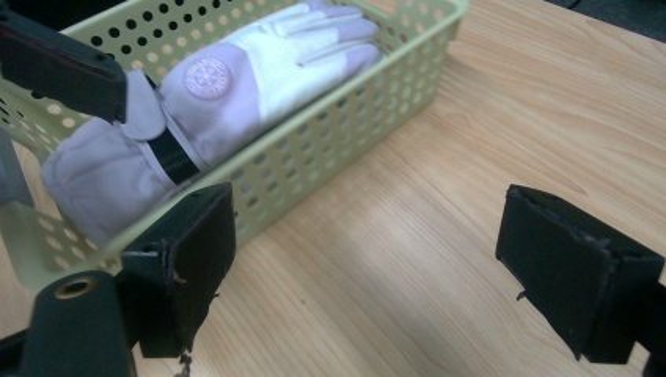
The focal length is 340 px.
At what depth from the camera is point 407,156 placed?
264 mm

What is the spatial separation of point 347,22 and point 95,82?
18.9 centimetres

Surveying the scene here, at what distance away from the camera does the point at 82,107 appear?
12.4 cm

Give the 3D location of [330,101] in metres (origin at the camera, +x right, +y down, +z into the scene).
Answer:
(-0.001, -0.048, 0.190)

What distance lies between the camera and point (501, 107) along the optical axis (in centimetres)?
28.1

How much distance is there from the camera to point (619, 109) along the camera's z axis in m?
0.268

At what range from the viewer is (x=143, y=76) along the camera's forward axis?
22.9 cm

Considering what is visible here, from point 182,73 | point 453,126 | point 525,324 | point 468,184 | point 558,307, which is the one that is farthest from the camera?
point 453,126

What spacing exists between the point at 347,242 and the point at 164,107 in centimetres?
14.7

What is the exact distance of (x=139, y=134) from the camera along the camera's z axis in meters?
0.201

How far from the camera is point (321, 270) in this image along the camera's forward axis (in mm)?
222

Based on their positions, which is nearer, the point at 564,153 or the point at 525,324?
the point at 525,324

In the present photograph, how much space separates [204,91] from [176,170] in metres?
0.056

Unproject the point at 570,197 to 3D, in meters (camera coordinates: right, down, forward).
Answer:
(0.164, 0.006, 0.233)

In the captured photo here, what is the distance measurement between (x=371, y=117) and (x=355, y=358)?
0.499ft

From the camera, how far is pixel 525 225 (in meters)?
0.084

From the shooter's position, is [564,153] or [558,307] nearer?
[558,307]
